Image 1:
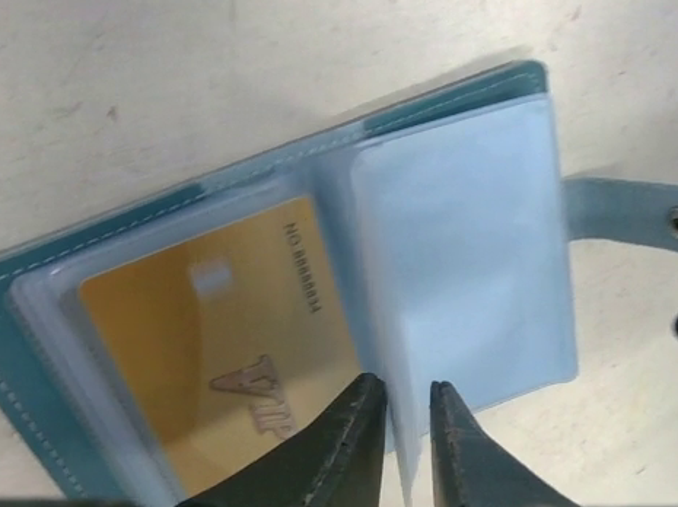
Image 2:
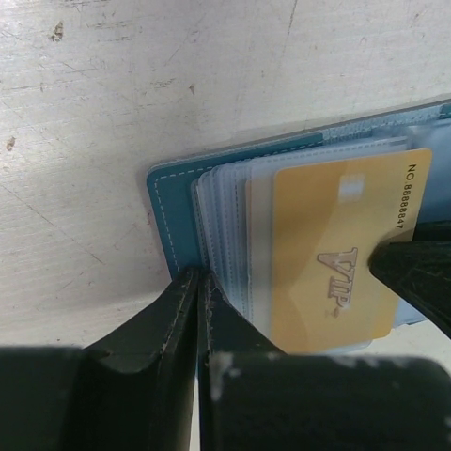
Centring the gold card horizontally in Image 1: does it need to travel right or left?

right

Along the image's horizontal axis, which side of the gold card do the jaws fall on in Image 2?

left

